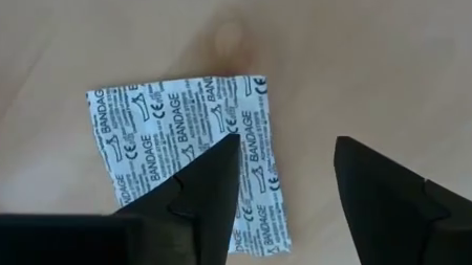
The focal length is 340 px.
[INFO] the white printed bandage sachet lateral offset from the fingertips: 53 millimetres left.
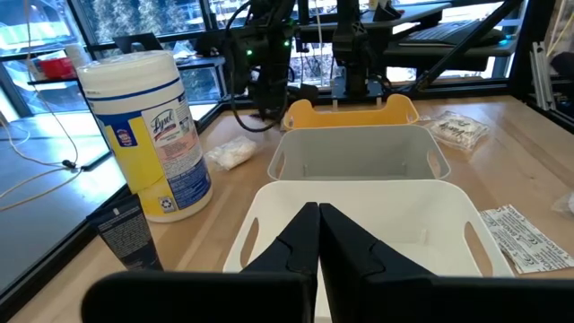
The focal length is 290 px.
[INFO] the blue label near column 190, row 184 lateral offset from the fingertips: 146 millimetres left.
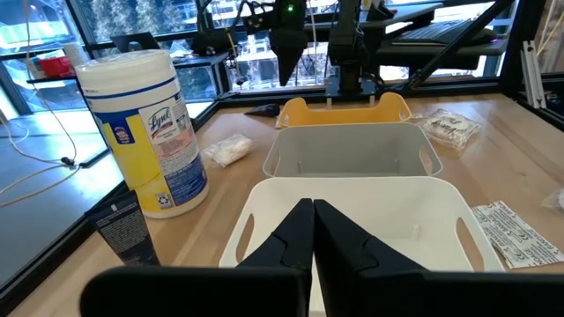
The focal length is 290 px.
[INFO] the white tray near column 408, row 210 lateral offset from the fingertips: 115 millimetres right.
